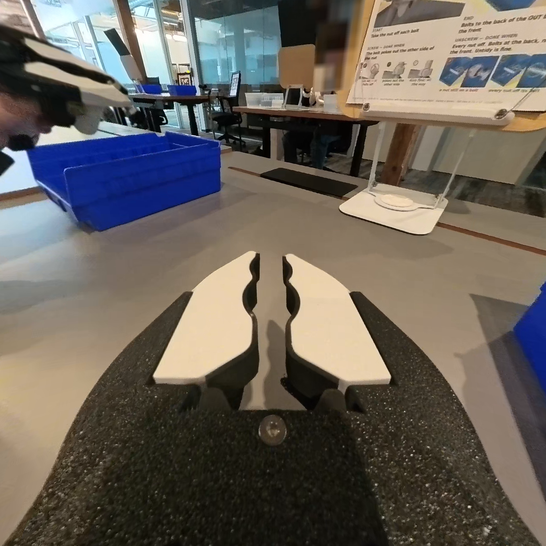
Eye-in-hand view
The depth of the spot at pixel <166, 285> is 282 mm.
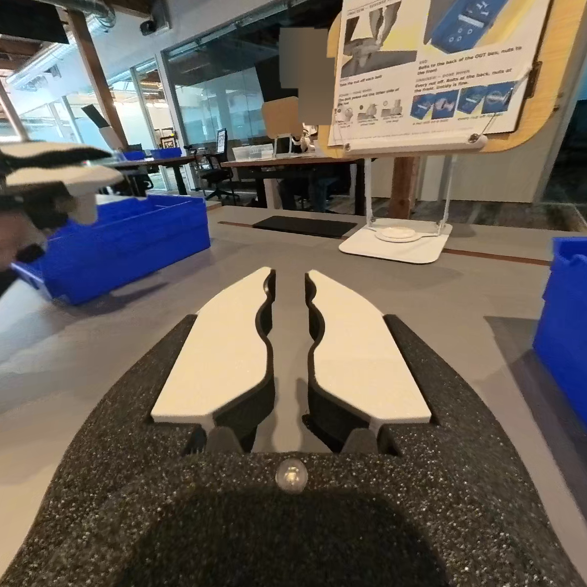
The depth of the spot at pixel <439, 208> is 3143 mm.
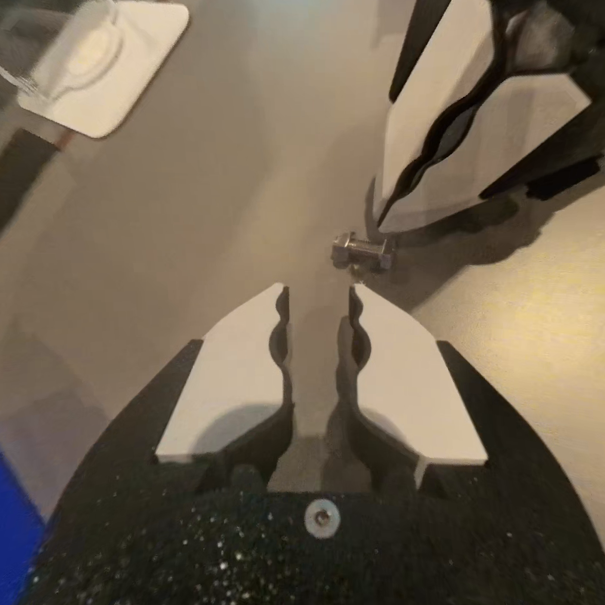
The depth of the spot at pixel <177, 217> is 249 mm.
